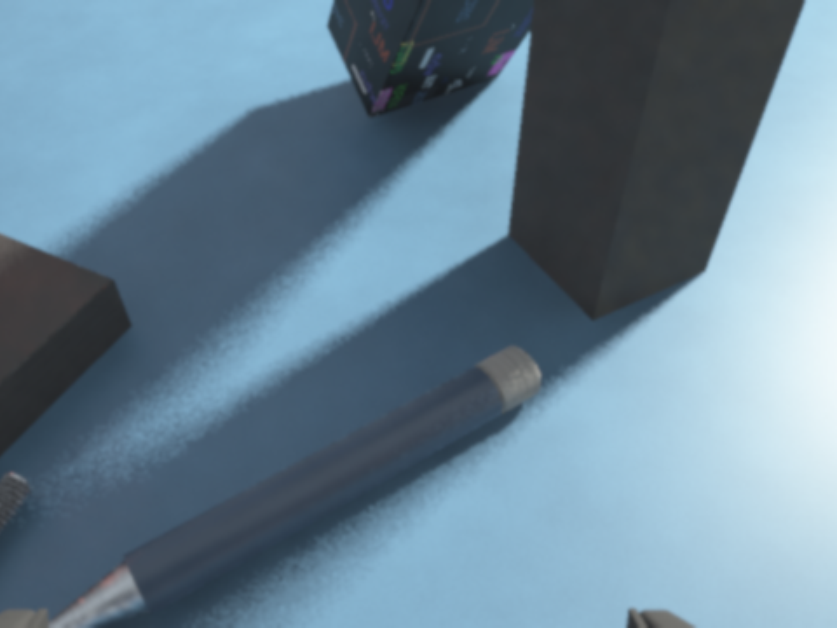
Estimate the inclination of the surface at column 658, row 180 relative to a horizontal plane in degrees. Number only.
90
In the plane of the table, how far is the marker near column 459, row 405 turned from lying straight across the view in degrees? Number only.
34
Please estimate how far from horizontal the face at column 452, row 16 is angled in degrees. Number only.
57
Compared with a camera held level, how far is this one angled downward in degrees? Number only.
47
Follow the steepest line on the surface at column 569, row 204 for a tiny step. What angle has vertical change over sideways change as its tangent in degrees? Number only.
90
